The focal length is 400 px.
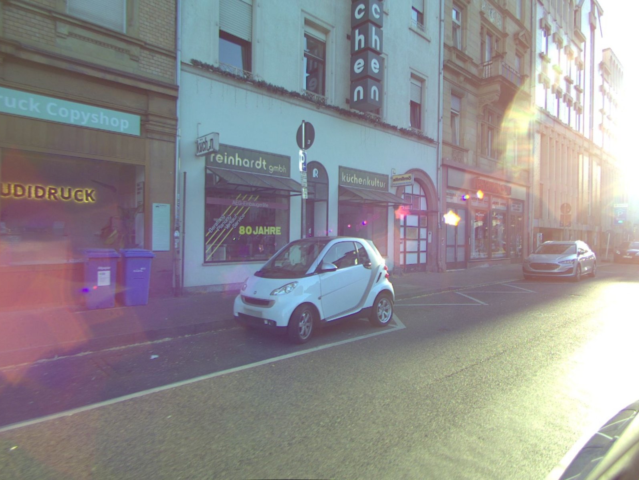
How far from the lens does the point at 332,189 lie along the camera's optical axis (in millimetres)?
12382

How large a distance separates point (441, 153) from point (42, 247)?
572 inches

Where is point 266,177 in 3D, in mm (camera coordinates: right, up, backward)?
(-1364, 1521, -10007)

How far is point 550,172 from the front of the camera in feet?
88.0

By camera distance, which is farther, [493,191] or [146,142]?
[493,191]

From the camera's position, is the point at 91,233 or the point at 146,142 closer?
the point at 146,142

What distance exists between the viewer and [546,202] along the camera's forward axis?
88.4 feet

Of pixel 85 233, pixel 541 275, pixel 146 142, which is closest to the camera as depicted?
pixel 146 142

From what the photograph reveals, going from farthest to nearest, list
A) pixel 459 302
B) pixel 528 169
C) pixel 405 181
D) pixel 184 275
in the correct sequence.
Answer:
pixel 528 169
pixel 405 181
pixel 459 302
pixel 184 275

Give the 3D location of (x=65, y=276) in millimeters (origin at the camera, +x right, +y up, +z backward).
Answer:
(-4808, -671, -7171)

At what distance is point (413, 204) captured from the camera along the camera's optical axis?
52.5 ft

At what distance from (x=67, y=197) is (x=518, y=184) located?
71.6ft

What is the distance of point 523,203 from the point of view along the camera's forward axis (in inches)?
956

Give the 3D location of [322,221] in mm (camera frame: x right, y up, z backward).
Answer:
(59, 581, -12550)

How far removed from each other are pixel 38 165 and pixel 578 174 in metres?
34.6

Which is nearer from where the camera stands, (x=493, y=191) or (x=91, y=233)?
(x=91, y=233)

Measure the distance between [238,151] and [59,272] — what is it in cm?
486

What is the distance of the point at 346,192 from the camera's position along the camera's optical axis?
44.9 ft

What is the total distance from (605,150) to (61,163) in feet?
139

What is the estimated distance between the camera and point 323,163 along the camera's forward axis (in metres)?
12.1

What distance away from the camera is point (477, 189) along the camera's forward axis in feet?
63.7

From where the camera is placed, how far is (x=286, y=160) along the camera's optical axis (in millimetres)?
11036

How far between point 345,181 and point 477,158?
9665 millimetres
